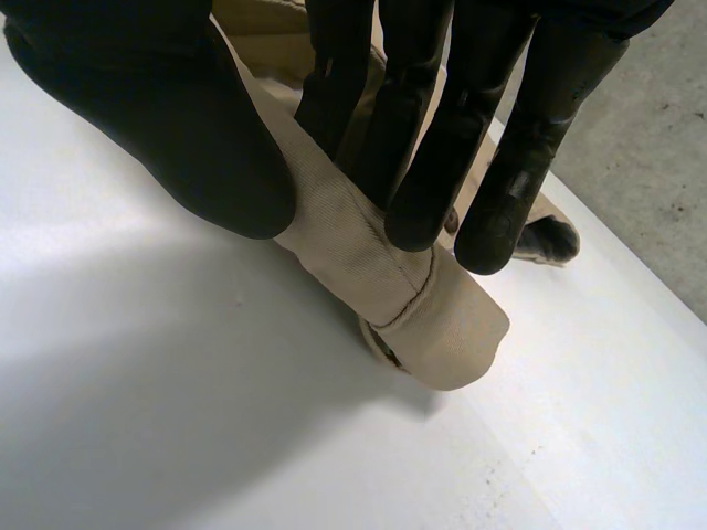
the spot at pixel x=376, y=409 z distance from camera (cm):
15.7
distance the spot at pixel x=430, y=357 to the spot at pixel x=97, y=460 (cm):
10.5
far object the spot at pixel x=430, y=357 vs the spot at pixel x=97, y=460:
spot at pixel x=430, y=357
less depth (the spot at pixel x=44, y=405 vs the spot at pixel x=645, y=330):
spot at pixel x=44, y=405
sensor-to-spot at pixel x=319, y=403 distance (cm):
14.6
